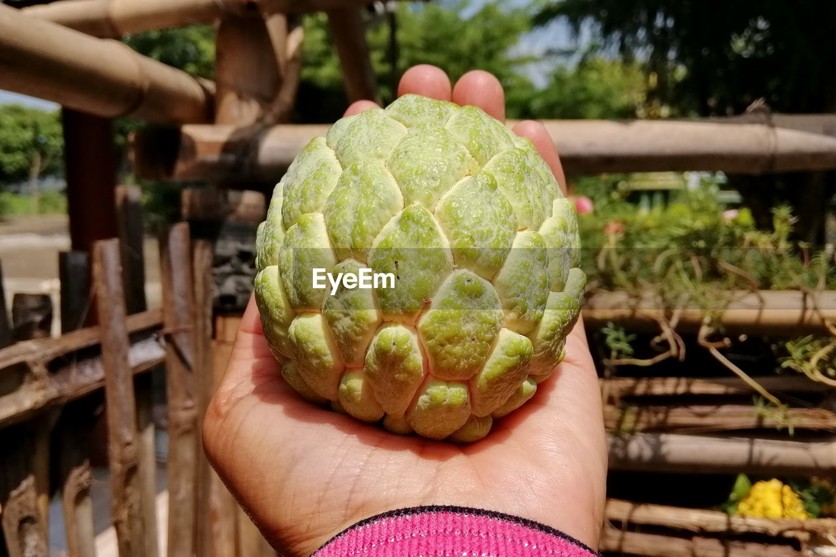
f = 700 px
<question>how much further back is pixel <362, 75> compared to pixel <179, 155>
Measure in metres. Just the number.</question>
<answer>0.43</answer>
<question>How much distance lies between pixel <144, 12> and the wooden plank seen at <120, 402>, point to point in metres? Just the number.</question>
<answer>0.64</answer>
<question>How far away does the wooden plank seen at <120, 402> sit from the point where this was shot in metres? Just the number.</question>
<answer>1.11</answer>
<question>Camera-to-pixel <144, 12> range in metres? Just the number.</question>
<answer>1.17</answer>
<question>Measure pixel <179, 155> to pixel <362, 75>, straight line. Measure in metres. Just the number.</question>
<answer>0.57</answer>
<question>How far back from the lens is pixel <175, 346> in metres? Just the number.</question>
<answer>1.21</answer>
